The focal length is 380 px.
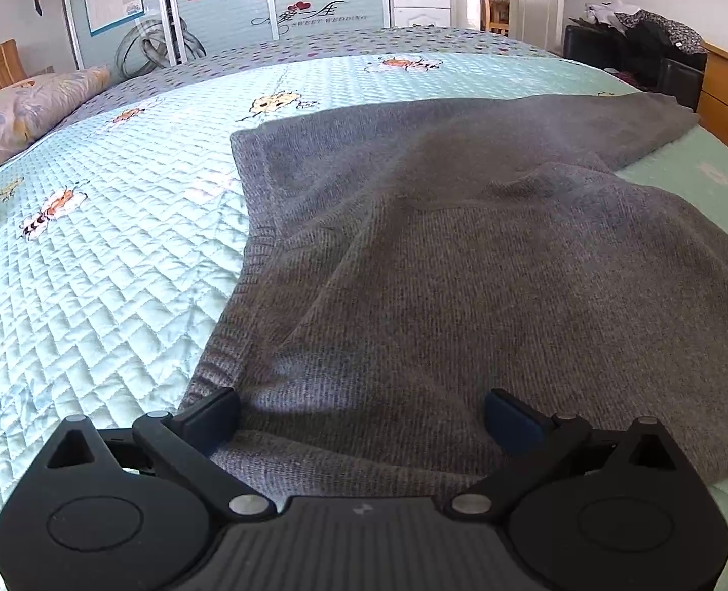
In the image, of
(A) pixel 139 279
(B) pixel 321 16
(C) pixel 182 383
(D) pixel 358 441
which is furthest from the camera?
(B) pixel 321 16

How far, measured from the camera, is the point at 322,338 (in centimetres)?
15.5

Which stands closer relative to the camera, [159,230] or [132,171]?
[159,230]

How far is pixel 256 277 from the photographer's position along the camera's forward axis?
0.20 meters

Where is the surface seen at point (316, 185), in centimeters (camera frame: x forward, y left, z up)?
(24.9, 3.2, 7.4)

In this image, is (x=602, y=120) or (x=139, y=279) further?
(x=602, y=120)

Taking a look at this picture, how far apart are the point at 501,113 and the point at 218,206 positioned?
0.28m

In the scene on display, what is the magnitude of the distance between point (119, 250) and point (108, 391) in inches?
5.45

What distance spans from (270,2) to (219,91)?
1785mm

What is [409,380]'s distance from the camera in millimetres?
132

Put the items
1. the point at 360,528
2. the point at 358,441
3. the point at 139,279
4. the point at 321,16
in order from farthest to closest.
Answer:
the point at 321,16 → the point at 139,279 → the point at 358,441 → the point at 360,528

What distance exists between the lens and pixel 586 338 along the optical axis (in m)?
0.16

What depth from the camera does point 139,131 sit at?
1.615ft

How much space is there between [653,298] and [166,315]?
0.28 meters

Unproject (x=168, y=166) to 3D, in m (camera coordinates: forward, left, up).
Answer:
(0.360, 0.214, 0.143)

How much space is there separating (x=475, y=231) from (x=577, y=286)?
6.5cm

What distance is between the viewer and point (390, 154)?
0.897 ft

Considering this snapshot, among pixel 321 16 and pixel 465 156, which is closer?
pixel 465 156

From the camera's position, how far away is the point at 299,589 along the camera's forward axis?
4.3cm

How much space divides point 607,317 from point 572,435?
0.364ft

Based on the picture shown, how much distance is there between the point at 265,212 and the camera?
23.7 centimetres

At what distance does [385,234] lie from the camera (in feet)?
0.66

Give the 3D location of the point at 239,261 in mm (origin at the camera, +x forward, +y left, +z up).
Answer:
(227, 77, 21)
